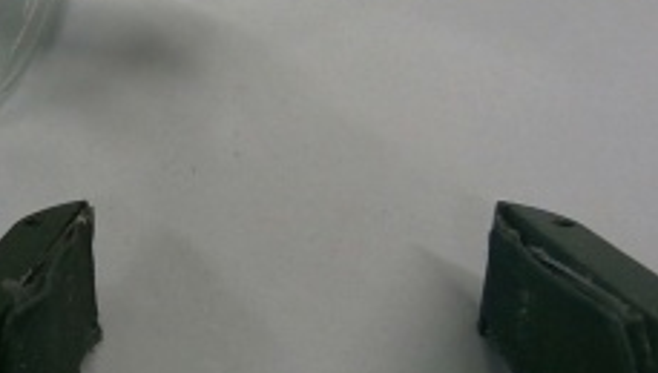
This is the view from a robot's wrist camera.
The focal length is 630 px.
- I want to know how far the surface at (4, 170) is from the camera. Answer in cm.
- ~11.4cm
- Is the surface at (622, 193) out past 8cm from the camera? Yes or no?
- yes
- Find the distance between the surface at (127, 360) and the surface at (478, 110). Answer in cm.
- ~8.6cm
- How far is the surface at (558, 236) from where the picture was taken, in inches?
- ~3.5in
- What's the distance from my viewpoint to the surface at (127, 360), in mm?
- ~101mm
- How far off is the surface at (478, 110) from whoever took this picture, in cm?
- ~13.7cm
